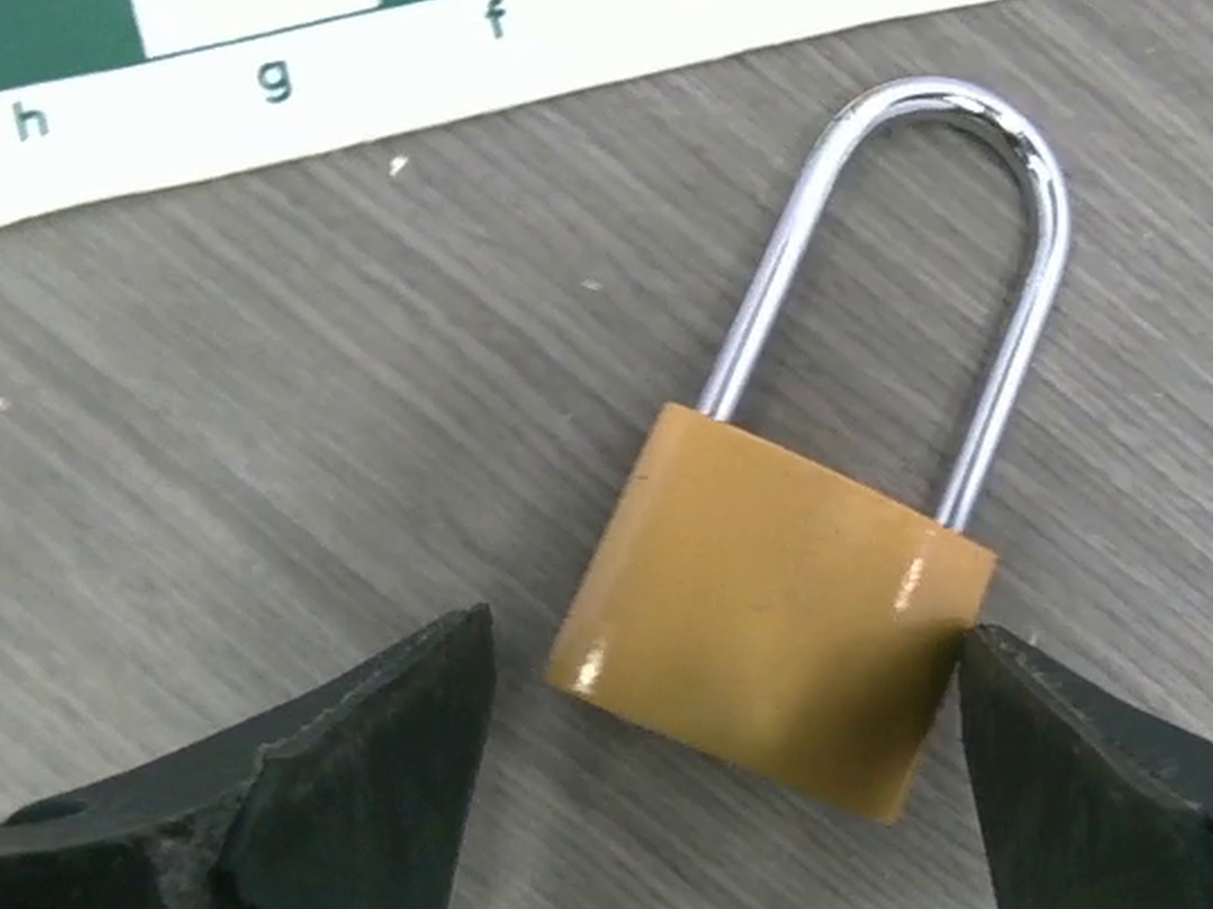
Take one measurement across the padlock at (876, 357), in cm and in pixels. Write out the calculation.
Physical size: about 11.5 cm
Edge pixels: (715, 757), (984, 91)
Apparent size = sqrt((984 - 715)^2 + (757 - 91)^2) = 718 px
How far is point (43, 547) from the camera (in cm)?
15.0
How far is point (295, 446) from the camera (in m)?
0.153
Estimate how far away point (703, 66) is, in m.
0.159
